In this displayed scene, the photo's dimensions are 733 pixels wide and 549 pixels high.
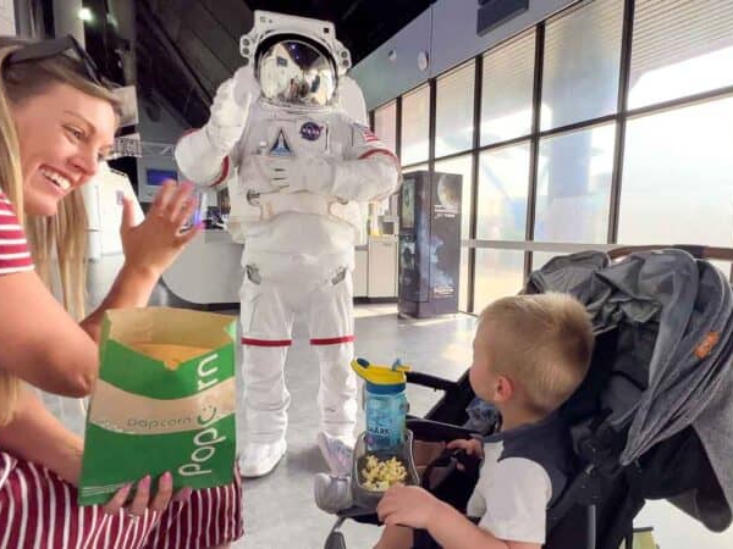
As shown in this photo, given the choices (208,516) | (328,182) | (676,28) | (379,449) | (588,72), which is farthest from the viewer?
(588,72)

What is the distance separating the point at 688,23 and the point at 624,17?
513 millimetres

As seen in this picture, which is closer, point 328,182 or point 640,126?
point 328,182

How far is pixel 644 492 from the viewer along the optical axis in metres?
0.79

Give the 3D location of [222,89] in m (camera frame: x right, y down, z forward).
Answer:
(-0.46, -0.60, 1.50)

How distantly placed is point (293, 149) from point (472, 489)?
1.26 meters

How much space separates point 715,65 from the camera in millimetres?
2947

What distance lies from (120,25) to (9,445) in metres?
6.21

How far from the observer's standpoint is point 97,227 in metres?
5.74

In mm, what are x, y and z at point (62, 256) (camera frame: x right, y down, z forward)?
(-566, -33, 883)

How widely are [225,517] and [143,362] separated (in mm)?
468

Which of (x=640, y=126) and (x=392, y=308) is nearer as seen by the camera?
(x=640, y=126)

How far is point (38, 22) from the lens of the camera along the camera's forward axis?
264 centimetres

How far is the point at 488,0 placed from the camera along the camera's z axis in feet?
15.6

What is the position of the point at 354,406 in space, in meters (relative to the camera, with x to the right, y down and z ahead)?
(-0.04, 0.55, 1.85)

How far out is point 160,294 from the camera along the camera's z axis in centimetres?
615

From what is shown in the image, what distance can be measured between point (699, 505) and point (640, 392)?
279 mm

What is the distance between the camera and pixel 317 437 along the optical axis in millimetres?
1981

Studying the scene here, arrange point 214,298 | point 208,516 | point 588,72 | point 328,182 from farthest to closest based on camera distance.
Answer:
point 214,298 > point 588,72 > point 328,182 > point 208,516

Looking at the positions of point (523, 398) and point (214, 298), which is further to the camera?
point (214, 298)

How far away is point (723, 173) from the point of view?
2950mm

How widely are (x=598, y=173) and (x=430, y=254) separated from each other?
5.99 ft

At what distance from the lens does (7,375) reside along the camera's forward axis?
28.1 inches
